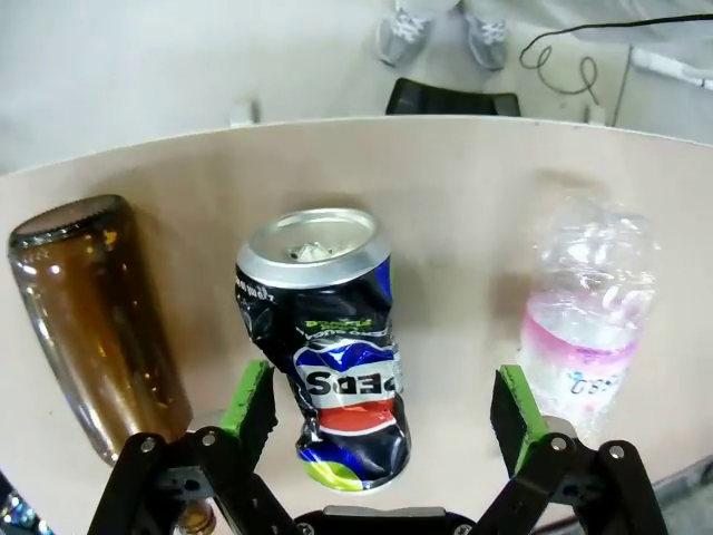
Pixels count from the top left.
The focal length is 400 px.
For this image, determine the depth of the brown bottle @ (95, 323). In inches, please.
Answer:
4.8 inches
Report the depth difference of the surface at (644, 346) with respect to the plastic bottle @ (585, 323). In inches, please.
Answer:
2.6 inches
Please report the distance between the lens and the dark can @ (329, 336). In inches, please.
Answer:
5.1 inches
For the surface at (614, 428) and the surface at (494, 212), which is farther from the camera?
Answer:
the surface at (614, 428)
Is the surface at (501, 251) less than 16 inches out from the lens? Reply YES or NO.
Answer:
YES
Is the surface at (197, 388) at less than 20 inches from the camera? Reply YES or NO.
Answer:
YES
